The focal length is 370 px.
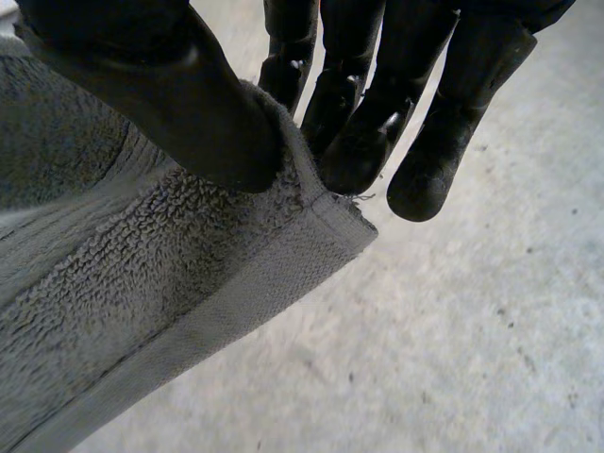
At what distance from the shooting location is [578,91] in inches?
31.14

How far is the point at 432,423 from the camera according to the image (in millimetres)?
508

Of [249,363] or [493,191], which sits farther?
[493,191]

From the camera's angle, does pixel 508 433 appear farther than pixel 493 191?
No

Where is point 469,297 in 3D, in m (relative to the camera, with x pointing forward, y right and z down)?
(0.589, 0.272, 0.118)

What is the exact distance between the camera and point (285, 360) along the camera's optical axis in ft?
1.727

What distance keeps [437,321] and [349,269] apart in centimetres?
15.4

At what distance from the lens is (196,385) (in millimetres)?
504

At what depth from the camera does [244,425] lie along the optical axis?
1.606ft

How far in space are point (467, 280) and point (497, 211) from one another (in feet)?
0.499

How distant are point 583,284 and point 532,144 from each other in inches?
11.11

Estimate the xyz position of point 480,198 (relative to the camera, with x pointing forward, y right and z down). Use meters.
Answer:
(0.670, 0.330, -0.045)

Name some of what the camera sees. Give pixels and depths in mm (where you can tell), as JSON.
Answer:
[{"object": "grey speckled floor", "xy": [472, 330], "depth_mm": 566}, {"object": "towel", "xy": [114, 283]}]

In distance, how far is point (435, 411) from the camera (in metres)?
0.515

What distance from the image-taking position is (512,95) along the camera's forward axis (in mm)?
780

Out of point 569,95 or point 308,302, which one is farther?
point 569,95

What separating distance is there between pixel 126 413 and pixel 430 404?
412 millimetres

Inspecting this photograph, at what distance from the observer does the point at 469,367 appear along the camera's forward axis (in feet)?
1.779
